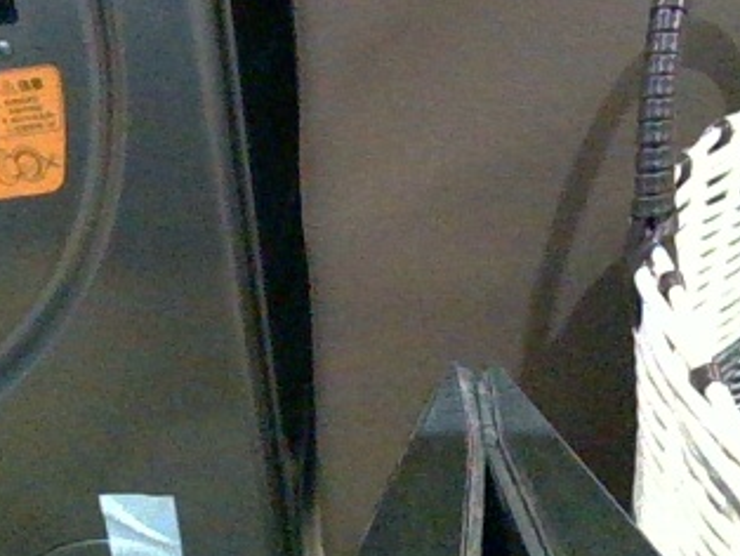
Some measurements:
**The point at <510, 359> nearer to the lens than the point at <729, 467>?**
no

**Estimate the distance that separates the point at <689, 519> and the point at <217, 170>. In mm, please.**
237 mm

**how far is it the point at <510, 359> to the point at <729, 467>
In mm, please.**
283 mm

